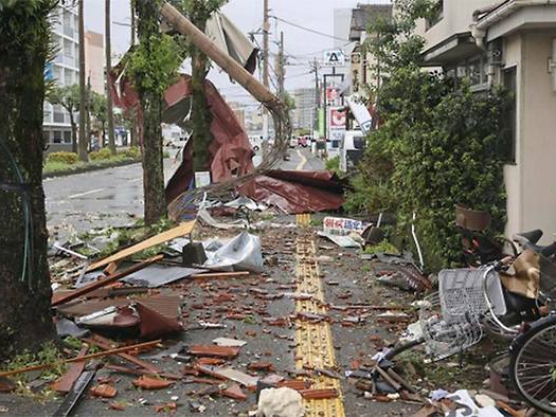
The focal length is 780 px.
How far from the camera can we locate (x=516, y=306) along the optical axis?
19.6ft

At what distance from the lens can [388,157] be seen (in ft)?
46.9

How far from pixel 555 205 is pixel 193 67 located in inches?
518

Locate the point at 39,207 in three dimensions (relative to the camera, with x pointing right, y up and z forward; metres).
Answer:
(-1.96, 0.00, 6.35)

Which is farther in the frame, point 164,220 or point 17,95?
point 164,220

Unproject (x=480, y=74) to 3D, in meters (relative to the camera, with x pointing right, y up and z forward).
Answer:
(2.78, 1.84, 10.79)

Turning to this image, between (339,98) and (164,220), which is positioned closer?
(164,220)

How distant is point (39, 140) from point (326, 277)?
16.3 feet

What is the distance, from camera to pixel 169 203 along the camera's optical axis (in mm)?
17496

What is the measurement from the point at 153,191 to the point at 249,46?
272 inches

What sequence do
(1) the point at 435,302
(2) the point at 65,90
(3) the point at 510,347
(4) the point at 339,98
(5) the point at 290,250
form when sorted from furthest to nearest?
1. (2) the point at 65,90
2. (4) the point at 339,98
3. (5) the point at 290,250
4. (1) the point at 435,302
5. (3) the point at 510,347

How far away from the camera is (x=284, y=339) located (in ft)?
23.6

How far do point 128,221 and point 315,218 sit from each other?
4230mm

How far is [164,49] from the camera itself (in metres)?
13.9

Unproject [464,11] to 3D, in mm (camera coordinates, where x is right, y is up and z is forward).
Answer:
(2683, 2845, 11283)

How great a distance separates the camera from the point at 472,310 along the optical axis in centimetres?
593

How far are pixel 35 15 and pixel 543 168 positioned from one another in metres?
5.40

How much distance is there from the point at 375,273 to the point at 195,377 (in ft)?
16.1

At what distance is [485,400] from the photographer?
530 centimetres

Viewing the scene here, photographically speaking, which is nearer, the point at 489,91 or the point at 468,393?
the point at 468,393

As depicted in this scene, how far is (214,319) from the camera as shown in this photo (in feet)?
25.9

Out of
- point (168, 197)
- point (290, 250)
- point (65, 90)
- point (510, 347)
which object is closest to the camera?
point (510, 347)

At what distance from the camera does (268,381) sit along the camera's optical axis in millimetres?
5833
